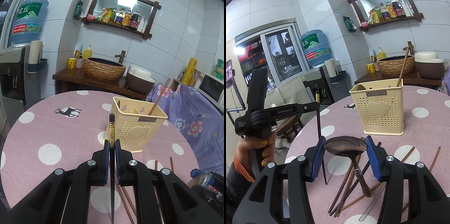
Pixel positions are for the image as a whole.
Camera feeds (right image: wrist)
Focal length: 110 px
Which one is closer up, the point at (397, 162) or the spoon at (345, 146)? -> The point at (397, 162).
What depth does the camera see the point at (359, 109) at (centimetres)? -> Around 29.9 cm.
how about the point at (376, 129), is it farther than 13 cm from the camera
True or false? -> True.
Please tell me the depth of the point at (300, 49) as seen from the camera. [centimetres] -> Around 108.4 cm.
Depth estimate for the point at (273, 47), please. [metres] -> Around 0.908 m.
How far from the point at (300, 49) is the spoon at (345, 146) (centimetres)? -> Around 135.0 cm.
